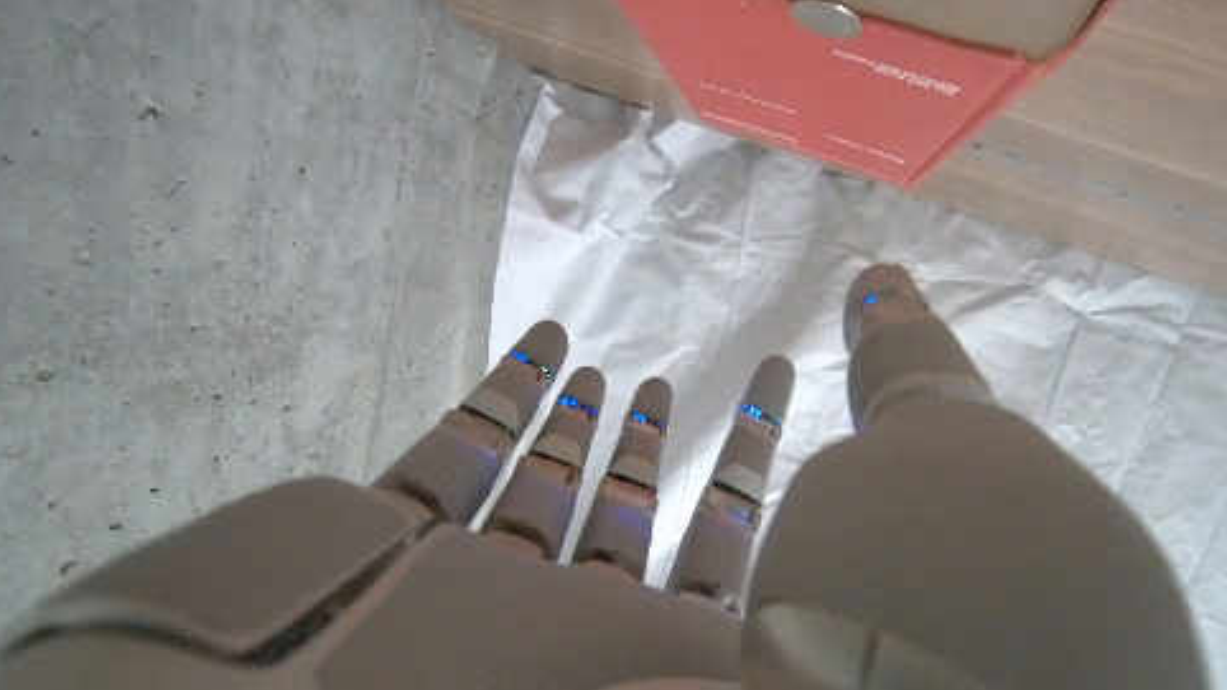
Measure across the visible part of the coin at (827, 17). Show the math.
True size ~ 2.1 cm
Edge pixels: (795, 17), (859, 17)
Size in the image = 859 - 795 = 64 px
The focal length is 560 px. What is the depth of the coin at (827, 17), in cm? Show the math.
Distance = focal length * true size / size in the image = 560 * 2.1 / 64 = 18.4 cm
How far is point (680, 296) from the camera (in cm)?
72.3
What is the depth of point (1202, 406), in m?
0.655
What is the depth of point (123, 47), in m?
0.291
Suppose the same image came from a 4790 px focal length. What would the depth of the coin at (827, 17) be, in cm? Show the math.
Distance = focal length * true size / size in the image = 4790 * 2.1 / 64 = 157.2 cm
